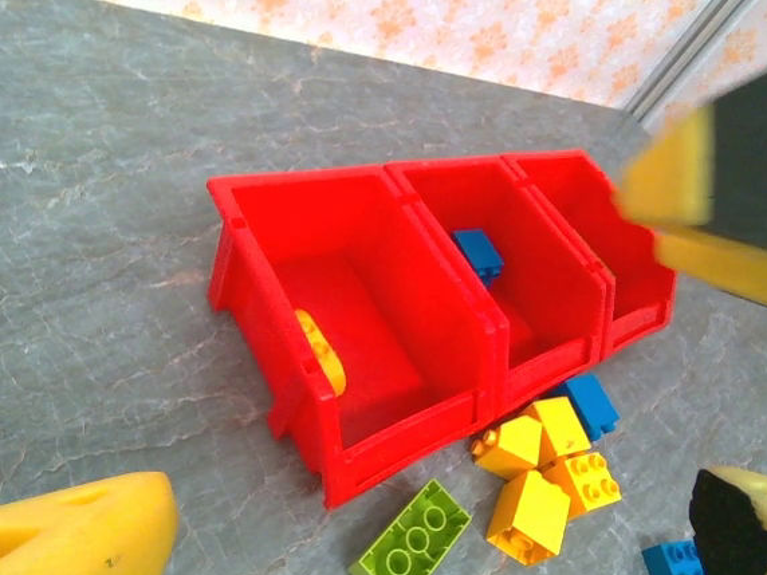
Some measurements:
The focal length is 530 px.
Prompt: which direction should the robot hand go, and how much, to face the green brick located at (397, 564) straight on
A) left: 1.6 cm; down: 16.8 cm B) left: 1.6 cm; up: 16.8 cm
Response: A

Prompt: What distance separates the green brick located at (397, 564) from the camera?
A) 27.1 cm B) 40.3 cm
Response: A

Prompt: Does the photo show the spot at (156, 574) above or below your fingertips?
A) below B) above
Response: A

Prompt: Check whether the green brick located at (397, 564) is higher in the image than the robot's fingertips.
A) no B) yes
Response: A

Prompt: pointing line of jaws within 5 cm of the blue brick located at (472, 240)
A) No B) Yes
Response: A

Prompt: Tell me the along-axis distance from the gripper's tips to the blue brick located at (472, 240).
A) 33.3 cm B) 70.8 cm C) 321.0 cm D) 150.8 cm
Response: A

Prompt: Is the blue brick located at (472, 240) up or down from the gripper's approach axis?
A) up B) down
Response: B

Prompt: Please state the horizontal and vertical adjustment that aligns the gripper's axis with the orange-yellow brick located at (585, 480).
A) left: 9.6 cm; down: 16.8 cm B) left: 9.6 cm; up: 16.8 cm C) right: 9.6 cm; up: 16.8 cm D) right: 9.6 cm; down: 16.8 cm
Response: D

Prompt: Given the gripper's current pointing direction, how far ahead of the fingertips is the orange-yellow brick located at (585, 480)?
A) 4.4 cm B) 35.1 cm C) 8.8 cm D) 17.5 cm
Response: D

